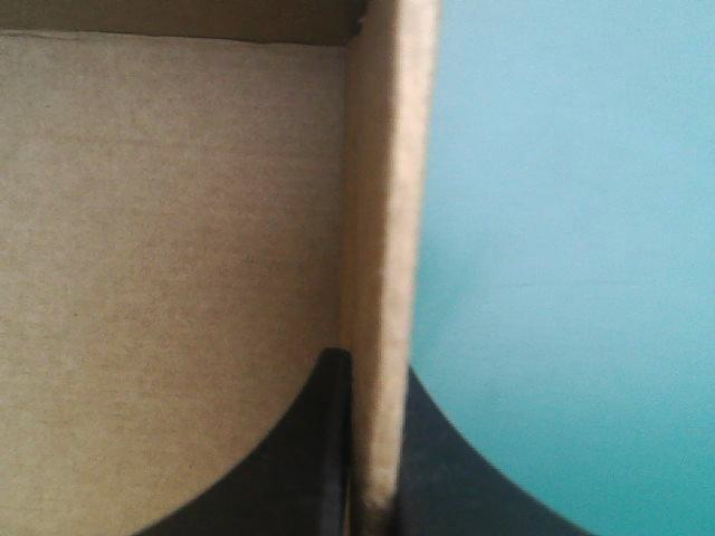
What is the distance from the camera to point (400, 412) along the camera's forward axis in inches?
2.87

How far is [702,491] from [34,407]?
0.24 m

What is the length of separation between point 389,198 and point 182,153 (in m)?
0.11

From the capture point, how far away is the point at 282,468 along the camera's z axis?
0.07 metres

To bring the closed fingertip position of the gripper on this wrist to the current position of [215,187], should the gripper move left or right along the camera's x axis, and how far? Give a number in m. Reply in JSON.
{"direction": "left", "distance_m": 0.044}

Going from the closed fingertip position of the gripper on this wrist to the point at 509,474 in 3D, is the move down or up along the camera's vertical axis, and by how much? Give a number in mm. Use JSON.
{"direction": "down", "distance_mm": 55}

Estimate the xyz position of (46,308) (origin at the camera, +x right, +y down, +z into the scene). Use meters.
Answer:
(-0.096, 0.021, 0.172)

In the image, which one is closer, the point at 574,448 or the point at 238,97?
the point at 238,97

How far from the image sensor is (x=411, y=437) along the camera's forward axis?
0.273 ft

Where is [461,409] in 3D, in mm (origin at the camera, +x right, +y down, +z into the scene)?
(39, 62, 204)

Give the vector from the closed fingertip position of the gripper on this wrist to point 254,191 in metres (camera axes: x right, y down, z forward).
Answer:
(-0.032, -0.047, 0.043)

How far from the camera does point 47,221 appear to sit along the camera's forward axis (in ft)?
0.55

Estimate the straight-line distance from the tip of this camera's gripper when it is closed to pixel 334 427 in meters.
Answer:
0.04

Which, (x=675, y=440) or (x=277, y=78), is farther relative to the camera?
(x=675, y=440)

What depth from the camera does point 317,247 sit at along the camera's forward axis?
0.557ft

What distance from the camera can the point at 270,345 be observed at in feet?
0.58

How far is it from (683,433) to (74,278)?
0.728 feet

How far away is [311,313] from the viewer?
174 mm

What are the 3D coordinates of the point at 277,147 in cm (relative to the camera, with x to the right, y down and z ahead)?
(-2.3, -2.8, 16.4)

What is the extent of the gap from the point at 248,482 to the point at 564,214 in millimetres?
158

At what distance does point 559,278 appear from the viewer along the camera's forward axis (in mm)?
199

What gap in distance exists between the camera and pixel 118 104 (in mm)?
160

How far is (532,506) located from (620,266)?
6.09 inches

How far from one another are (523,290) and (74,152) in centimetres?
15.4
